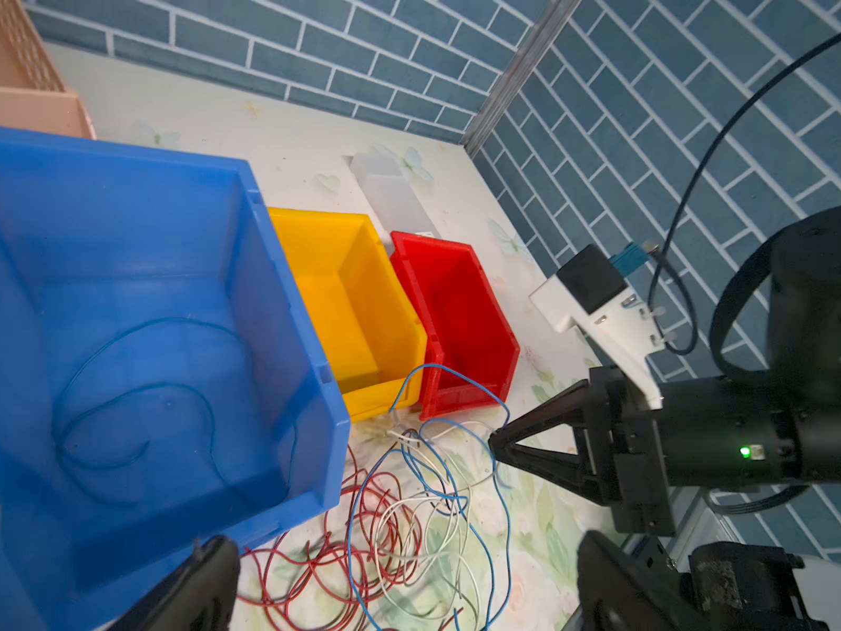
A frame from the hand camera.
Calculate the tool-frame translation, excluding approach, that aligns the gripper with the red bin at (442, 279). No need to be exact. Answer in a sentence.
The alignment correction needed for the red bin at (442, 279) in the end effector's frame is 47 millimeters right and 53 millimeters down.
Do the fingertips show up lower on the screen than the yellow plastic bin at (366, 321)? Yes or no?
Yes.
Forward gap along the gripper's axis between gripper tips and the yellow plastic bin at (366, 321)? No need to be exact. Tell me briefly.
278 millimeters in the pointing direction.
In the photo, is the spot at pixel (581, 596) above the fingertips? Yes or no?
No.
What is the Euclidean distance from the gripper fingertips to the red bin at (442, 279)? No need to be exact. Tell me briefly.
About 374 millimeters straight-line.
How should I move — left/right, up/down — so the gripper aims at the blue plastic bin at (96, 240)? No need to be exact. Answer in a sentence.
You'd go 216 millimeters left and 34 millimeters up.
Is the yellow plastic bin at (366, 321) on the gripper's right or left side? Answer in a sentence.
For the yellow plastic bin at (366, 321), it's left.
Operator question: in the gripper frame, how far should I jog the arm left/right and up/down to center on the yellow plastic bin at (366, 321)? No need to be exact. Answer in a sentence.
It's 42 millimeters left and 66 millimeters down in the gripper's frame.
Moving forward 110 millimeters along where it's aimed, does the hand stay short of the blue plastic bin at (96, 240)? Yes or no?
Yes.
